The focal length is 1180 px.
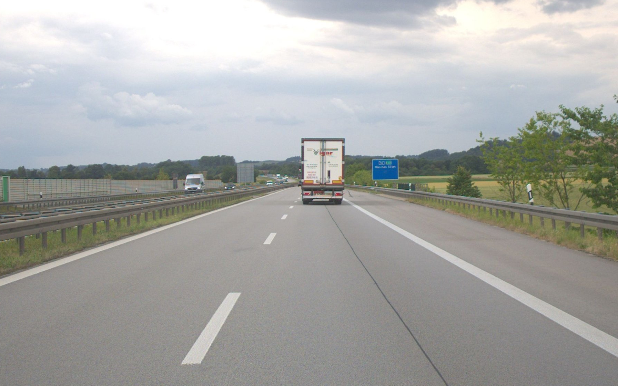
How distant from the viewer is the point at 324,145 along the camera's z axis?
69940 millimetres

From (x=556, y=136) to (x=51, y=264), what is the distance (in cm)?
3927

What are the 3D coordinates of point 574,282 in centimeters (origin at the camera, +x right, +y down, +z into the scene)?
(392, 132, 1745)

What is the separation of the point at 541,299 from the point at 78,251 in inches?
465

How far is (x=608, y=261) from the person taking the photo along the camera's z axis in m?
21.8

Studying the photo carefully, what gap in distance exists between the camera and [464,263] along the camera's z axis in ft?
69.8

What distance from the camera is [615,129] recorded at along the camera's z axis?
37709 millimetres

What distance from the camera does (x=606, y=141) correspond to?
37.8 metres

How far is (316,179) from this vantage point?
6998 centimetres

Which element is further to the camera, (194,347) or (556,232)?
(556,232)

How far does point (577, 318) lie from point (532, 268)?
7.09 meters

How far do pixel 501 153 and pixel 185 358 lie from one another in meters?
64.9

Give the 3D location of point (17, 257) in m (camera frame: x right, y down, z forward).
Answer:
(-5.42, 1.19, 21.94)

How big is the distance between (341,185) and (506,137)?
12.3 m

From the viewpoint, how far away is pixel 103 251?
2404 centimetres

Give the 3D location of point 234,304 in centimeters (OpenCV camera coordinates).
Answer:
(-89, 133, 1423)

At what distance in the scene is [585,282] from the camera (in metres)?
17.5

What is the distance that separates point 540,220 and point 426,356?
91.7 feet

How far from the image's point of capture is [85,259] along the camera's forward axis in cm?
2194
